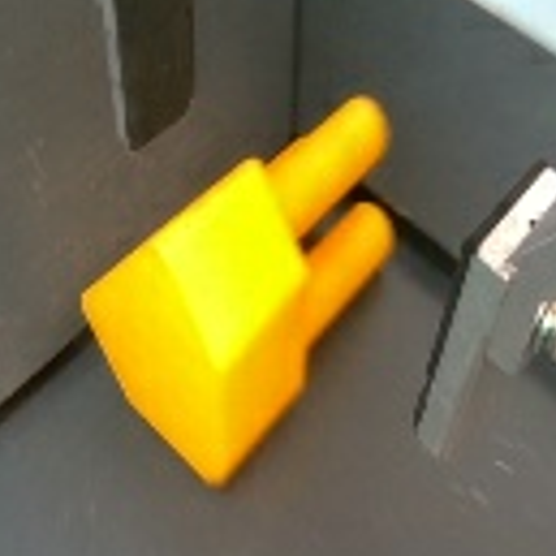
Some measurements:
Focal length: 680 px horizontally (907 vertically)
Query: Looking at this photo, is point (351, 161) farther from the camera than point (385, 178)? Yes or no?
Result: no
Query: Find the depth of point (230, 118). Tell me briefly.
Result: Roughly 11.0 inches from the viewpoint.
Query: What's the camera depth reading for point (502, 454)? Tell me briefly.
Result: It's about 8.8 inches away.
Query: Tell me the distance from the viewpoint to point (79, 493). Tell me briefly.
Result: 8.5 inches.
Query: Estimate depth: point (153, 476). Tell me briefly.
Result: 8.6 inches or so.
